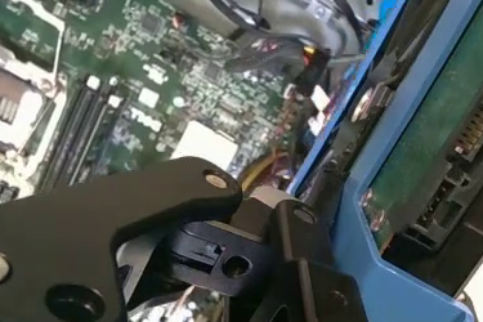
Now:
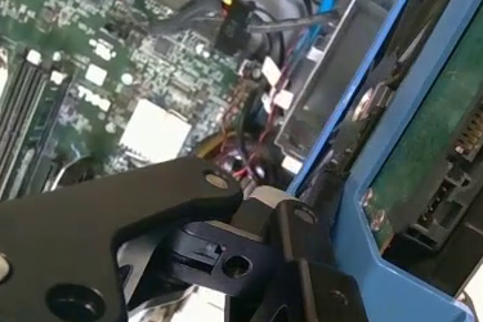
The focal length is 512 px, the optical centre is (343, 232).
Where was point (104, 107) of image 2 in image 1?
[156, 128]
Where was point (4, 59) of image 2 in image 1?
[63, 84]
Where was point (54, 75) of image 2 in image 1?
[112, 99]
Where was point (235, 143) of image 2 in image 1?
[285, 164]
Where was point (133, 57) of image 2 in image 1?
[184, 81]
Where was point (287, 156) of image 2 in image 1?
hidden
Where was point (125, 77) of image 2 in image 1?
[176, 100]
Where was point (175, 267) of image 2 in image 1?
on the gripper
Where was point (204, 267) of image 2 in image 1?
on the gripper
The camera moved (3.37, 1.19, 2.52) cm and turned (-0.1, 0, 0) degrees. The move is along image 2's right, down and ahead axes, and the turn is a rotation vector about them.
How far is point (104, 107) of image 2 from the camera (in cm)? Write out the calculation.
Match in image 1: (156, 128)
Lens distortion: small
Corrected for the turn = (156, 128) rotated by (0.1, 0, 0) degrees = (156, 127)
Shift in x = 156 − 104 = 52 px
Pixels from centre = 156 − 343 = -187 px
Depth = (focal length × move right − pixels from centre × move ahead) ÷ shift = (512 × 3.37 − (-187) × 2.52) ÷ 52 = (1725.44 − (-471.24)) ÷ 52 = 2196.68 ÷ 52 = 42.2 cm
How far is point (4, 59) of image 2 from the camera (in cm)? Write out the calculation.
Match in image 1: (63, 84)
Lens distortion: too large to triangulate
Depth ≈ 40.0 cm
